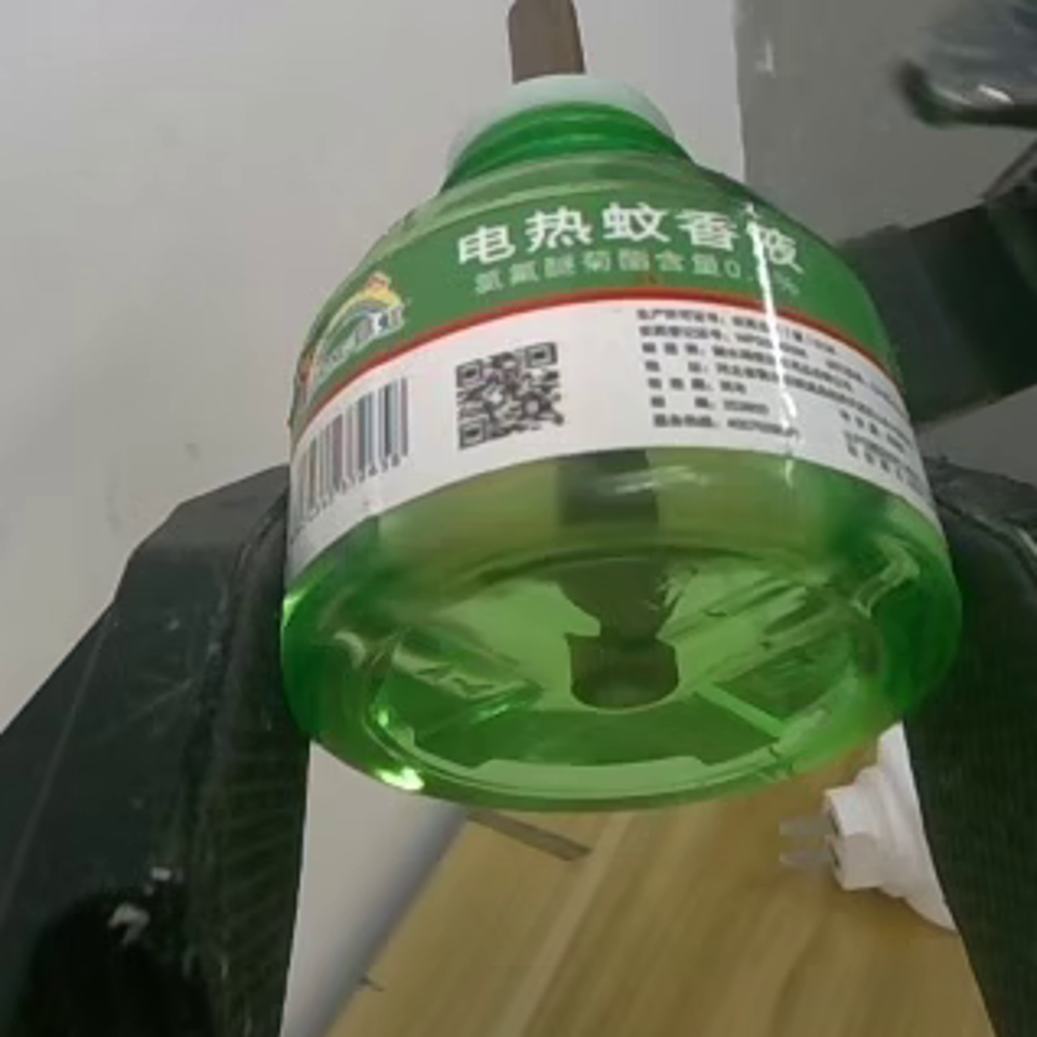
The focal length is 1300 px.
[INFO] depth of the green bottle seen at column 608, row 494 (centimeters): 6.6
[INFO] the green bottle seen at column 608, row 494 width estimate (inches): 1.8
